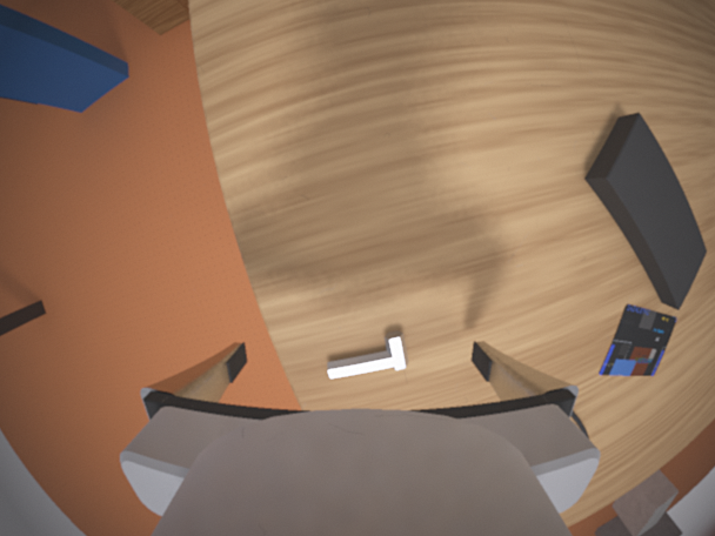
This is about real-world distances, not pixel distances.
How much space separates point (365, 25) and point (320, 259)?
0.396ft

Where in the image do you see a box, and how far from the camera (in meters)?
(649,207), 0.117 meters

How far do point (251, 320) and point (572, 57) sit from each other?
1029 millimetres

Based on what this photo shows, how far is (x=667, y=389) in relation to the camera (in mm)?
170

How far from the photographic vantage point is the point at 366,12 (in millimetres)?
118

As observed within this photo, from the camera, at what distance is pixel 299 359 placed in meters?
0.157

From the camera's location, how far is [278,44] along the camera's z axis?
122 mm

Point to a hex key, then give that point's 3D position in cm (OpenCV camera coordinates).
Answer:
(373, 360), at (0.8, 4.6, 14.9)

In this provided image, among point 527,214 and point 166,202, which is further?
point 166,202

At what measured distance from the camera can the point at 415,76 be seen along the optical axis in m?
0.126

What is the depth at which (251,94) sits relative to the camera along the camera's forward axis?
0.128m

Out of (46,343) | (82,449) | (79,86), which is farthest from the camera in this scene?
(82,449)

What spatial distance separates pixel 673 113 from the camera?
0.120 meters

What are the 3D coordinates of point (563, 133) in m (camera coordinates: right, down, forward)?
(0.111, -0.073, 0.130)

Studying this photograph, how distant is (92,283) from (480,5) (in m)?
1.467

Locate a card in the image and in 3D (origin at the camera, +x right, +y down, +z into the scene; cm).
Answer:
(637, 342), at (20.7, 5.5, 15.6)

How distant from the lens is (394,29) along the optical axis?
12.0cm

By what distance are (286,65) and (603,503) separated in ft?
1.686

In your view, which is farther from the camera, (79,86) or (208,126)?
(79,86)

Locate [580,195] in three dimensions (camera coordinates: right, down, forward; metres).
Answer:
(0.123, -0.040, 0.137)
